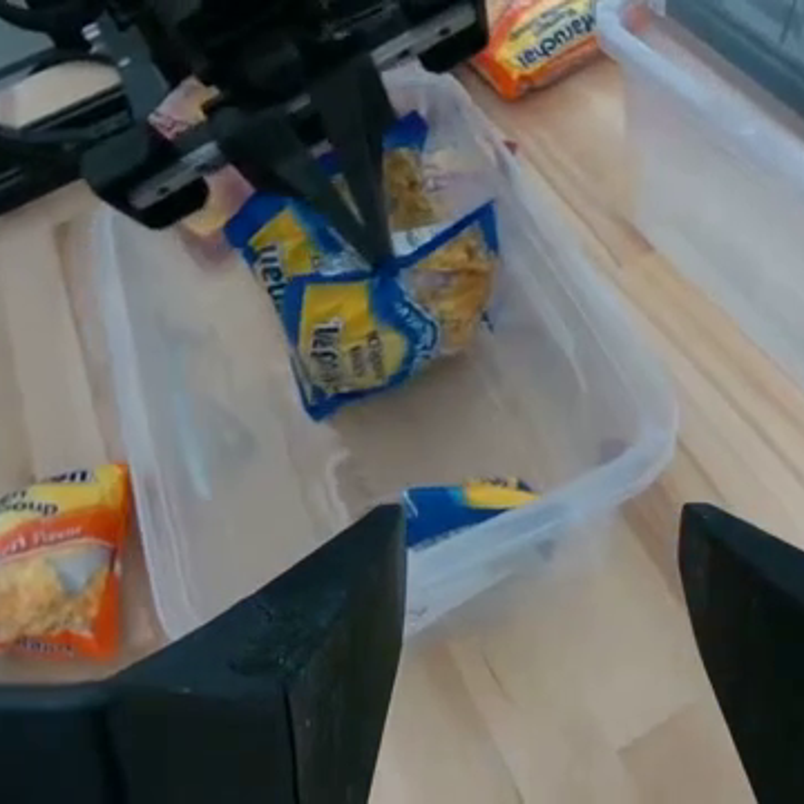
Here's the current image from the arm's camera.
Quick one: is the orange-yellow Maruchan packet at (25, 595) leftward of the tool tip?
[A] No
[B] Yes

[B] Yes

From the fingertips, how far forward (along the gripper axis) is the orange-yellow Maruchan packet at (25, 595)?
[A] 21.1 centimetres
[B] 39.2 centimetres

[A] 21.1 centimetres

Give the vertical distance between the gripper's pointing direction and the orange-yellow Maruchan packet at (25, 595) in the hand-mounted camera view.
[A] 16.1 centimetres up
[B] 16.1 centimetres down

[B] 16.1 centimetres down

